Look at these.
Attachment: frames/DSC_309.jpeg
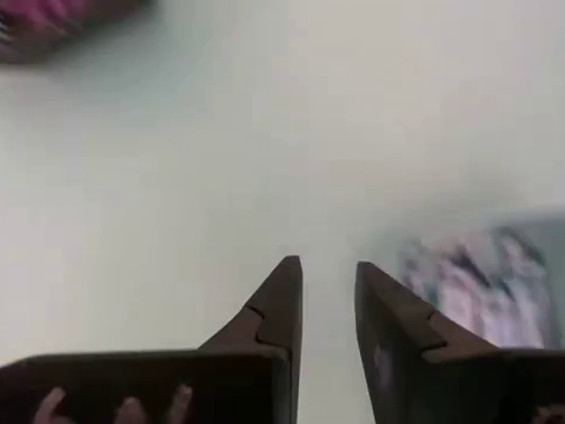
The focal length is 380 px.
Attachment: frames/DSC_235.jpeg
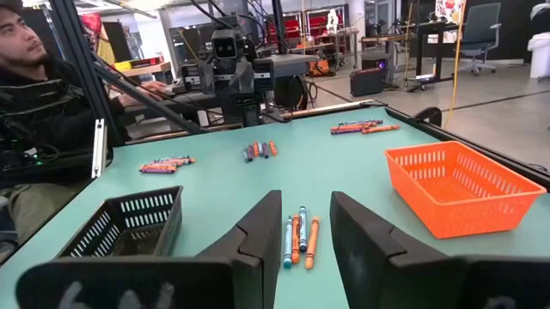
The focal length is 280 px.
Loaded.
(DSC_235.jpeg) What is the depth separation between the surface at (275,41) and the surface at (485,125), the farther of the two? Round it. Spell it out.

Forty-two inches

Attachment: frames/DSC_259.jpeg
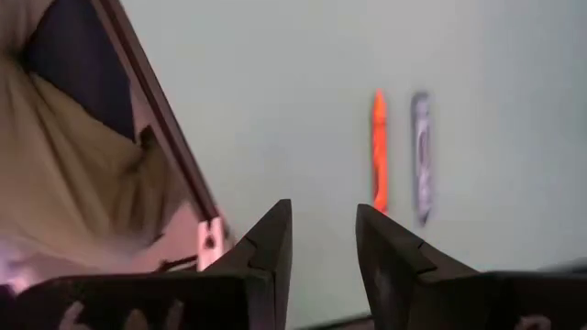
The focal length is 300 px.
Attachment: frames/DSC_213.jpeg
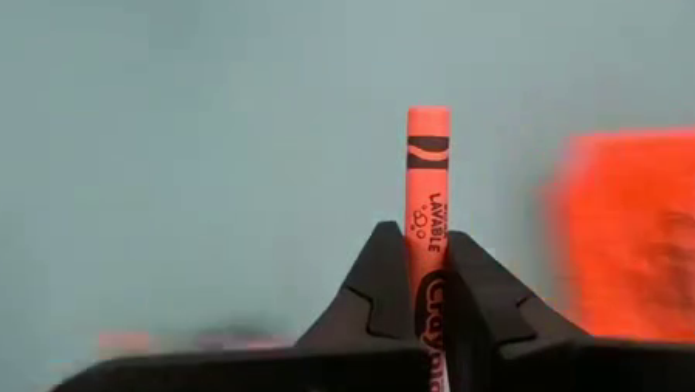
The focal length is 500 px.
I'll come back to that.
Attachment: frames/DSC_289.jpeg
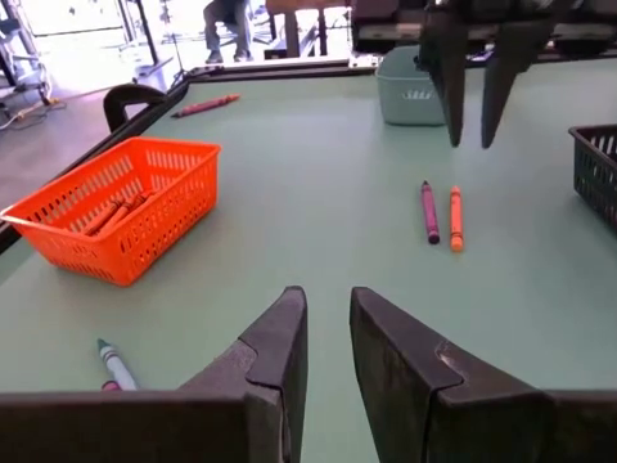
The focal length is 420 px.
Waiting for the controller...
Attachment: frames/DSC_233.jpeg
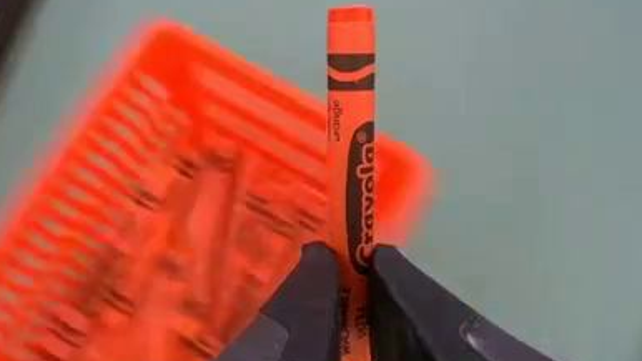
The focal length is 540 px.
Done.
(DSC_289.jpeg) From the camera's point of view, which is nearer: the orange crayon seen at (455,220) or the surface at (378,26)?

The surface at (378,26)

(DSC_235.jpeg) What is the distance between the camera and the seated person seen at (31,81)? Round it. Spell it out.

Twenty-eight inches

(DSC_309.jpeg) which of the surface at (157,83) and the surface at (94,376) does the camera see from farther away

The surface at (157,83)

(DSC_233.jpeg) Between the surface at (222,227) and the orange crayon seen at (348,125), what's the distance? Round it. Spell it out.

Five inches

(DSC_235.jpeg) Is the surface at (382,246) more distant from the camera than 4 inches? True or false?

False

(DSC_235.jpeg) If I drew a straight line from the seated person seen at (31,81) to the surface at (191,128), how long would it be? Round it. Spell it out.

Seventeen inches

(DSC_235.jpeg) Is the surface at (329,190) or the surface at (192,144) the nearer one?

The surface at (329,190)

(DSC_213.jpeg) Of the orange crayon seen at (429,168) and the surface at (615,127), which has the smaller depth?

The orange crayon seen at (429,168)

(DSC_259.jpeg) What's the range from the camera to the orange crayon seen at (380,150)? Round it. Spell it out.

Eight inches

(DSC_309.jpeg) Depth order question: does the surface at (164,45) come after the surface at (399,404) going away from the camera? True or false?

True

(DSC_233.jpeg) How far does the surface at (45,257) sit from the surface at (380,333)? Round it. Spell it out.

Six inches

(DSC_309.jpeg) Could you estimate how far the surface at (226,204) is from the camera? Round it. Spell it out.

Nine inches

